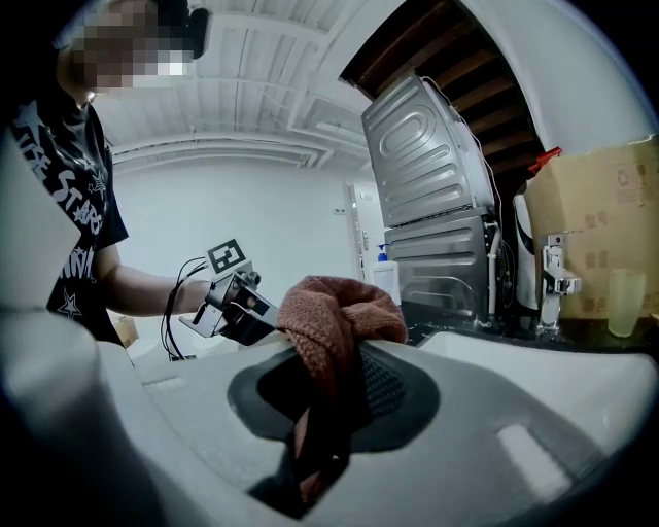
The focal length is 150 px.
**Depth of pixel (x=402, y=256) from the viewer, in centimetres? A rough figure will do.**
roughly 78 cm

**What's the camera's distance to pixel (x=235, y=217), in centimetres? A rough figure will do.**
roughly 177 cm

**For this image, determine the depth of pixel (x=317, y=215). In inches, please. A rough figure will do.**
roughly 89 in

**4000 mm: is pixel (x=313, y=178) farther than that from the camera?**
nope

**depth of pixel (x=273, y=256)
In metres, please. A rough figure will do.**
roughly 1.97 m

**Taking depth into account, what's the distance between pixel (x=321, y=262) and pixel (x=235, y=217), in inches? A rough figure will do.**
roughly 52 in

